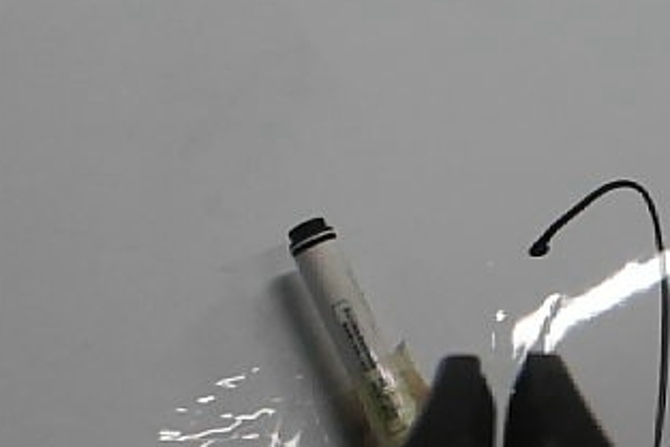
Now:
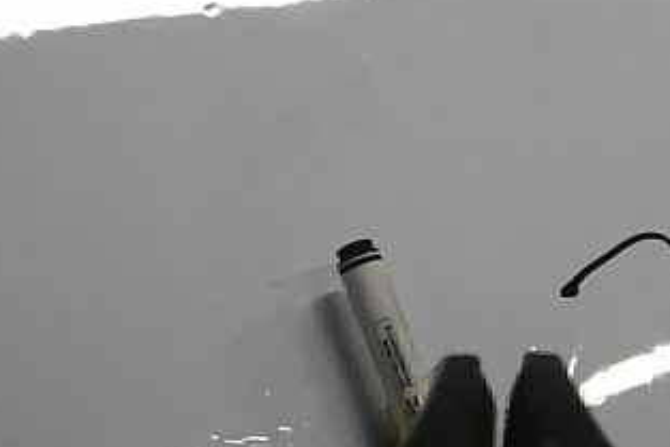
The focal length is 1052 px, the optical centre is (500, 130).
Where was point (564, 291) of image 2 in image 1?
[532, 251]
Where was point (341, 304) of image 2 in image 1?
[297, 287]
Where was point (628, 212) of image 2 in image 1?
[594, 162]
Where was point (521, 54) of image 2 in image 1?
[475, 1]
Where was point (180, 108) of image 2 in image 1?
[109, 87]
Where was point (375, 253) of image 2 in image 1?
[329, 232]
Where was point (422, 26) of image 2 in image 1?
out of view
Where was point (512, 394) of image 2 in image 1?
on the gripper
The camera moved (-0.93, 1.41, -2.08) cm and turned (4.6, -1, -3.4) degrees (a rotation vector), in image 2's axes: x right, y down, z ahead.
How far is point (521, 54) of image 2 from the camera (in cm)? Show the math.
Same point in image 1: (475, 1)
Lens distortion: small
Corrected for the turn = (475, 1) rotated by (-4.6, 1, 3.4) degrees = (499, 85)
Parallax in y = 85 - 54 = 31 px
Pixels from centre = 85 - 130 = -45 px
Depth = (focal length * move down - pixels from centre * move ahead) / parallax = (1052 * 1.41 - (-45) * (-2.08)) / 31 = (1483.32 - 93.6) / 31 = 1389.72 / 31 = 44.8 cm
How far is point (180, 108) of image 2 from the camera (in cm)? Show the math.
Same point in image 1: (109, 87)
Lens distortion: small
Corrected for the turn = (109, 87) rotated by (-4.6, 1, 3.4) degrees = (131, 149)
Parallax in x = 131 - 180 = -49 px
Pixels from centre = 131 - 500 = -369 px
Depth = (focal length * move right - pixels from centre * move ahead) / parallax = (1052 * (-0.93) - (-369) * (-2.08)) / (-49) = (-978.36 - 767.52) / (-49) = -1745.88 / (-49) = 35.6 cm
